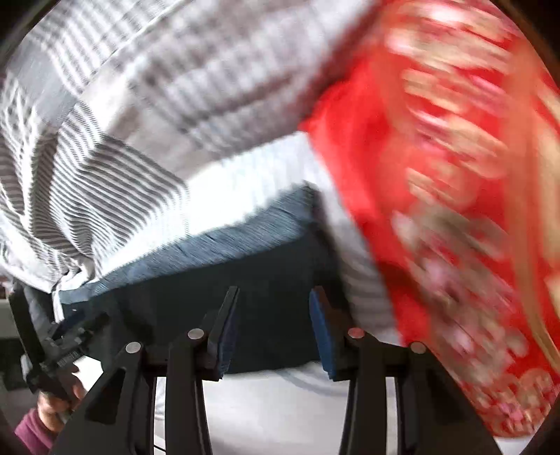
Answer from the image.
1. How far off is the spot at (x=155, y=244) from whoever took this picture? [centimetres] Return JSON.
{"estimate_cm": 25.0}
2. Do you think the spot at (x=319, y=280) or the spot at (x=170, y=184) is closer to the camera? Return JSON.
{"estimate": "spot at (x=319, y=280)"}
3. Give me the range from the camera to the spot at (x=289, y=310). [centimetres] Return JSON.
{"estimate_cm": 16.8}
